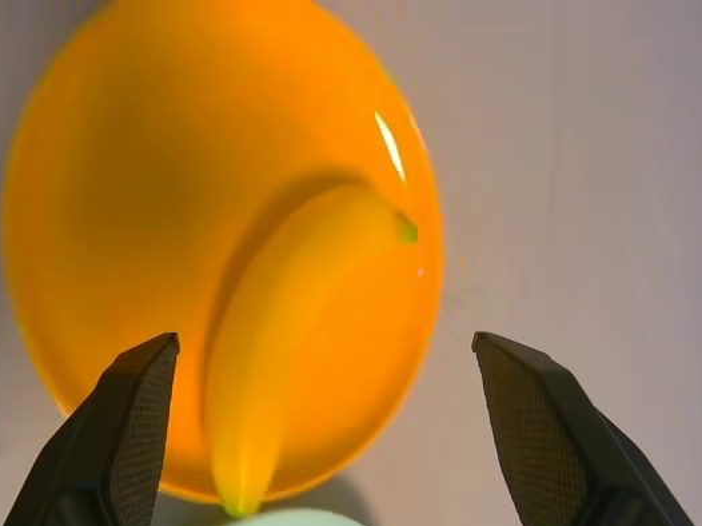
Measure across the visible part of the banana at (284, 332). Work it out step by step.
Physical size ≈ 13.2 cm
Edge pixels: (211, 458), (369, 188)
Size in the image = √((369 − 211)² + (458 − 188)²) = 313 px
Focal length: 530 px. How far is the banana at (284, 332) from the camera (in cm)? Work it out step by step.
Depth = focal length × physical size ÷ size in the image = 530 × 13.2 ÷ 313 = 22.4 cm
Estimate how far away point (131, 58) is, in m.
0.177
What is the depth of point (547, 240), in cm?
34.0
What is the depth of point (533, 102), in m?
0.332
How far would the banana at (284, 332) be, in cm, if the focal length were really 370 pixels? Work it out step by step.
Depth = focal length × physical size ÷ size in the image = 370 × 13.2 ÷ 313 = 15.6 cm
